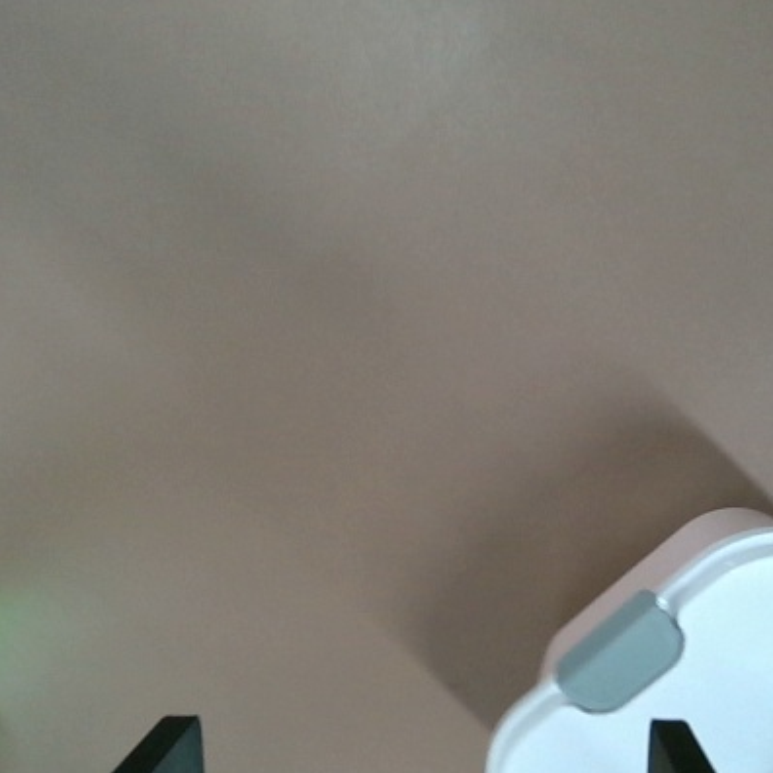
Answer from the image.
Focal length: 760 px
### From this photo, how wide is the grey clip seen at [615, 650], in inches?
About 1.4 in

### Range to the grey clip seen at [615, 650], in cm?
About 36.0 cm

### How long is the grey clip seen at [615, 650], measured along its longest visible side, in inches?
About 2.6 in

